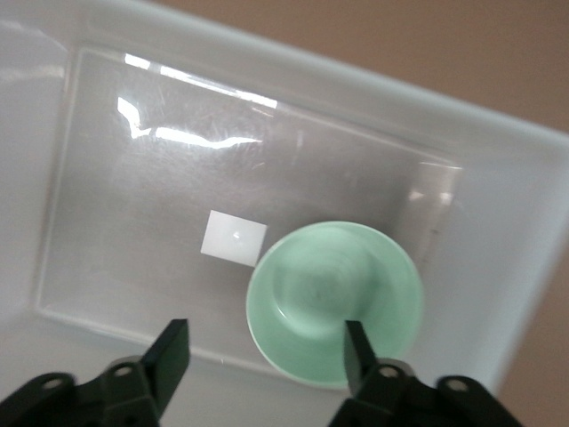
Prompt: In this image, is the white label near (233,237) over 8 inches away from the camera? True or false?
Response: true

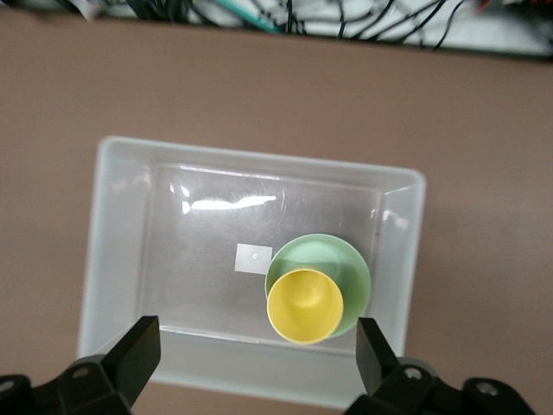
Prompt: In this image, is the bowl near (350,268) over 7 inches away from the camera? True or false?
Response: true

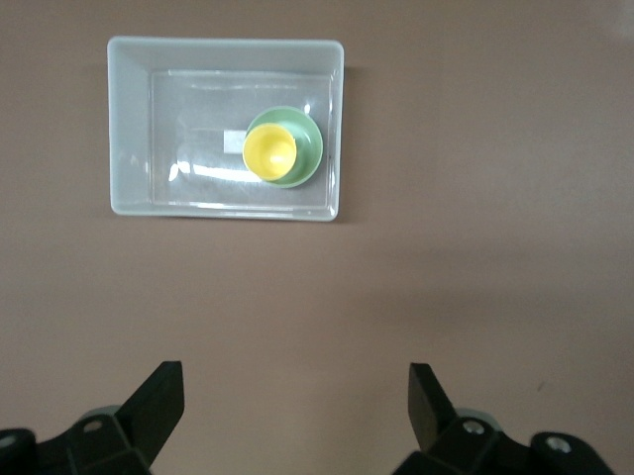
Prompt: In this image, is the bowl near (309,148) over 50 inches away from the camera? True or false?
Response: false

